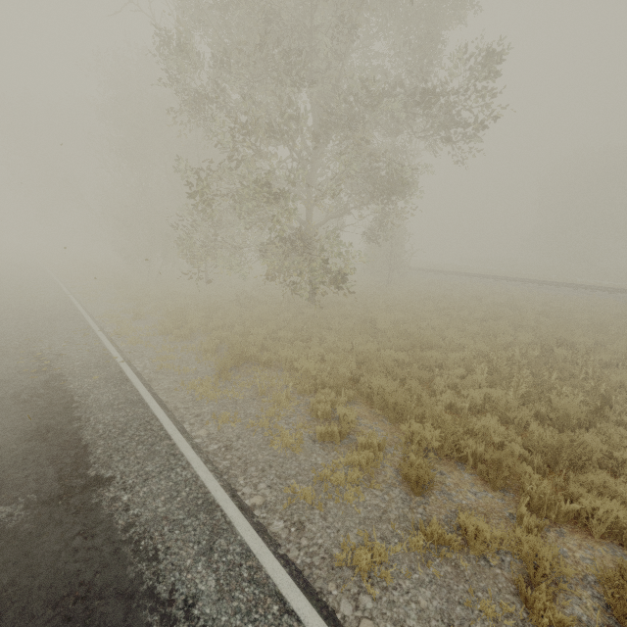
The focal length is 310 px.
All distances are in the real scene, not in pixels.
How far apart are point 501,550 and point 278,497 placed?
2945 millimetres

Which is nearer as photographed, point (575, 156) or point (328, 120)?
point (328, 120)

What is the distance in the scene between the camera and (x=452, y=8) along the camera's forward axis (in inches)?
479

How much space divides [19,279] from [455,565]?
2701cm

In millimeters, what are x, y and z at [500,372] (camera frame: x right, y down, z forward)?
(5083, 1614, 8539)

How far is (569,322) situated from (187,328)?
16676 millimetres

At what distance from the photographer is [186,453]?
5.20 m

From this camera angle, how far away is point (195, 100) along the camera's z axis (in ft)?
32.3

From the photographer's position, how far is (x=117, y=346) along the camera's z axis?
991cm

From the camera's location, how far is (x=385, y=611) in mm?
3232

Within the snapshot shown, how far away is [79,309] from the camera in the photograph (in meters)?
14.0

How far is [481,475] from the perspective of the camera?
4.92m

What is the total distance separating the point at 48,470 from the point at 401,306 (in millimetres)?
14779

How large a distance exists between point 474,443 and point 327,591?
3.48m

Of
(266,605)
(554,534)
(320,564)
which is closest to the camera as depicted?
(266,605)

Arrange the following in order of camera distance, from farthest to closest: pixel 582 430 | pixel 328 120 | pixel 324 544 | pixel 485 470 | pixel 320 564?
pixel 328 120 > pixel 582 430 > pixel 485 470 > pixel 324 544 > pixel 320 564

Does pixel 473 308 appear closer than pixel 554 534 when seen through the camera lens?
No

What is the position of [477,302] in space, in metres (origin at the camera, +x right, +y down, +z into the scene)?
(9.30, -0.64, 17.77)

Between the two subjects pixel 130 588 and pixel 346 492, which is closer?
pixel 130 588

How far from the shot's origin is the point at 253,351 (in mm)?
9273

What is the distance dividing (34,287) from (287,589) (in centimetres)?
2206

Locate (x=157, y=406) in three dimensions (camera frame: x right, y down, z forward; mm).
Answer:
(-3269, 1937, 6559)

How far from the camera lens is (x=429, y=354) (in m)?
9.41
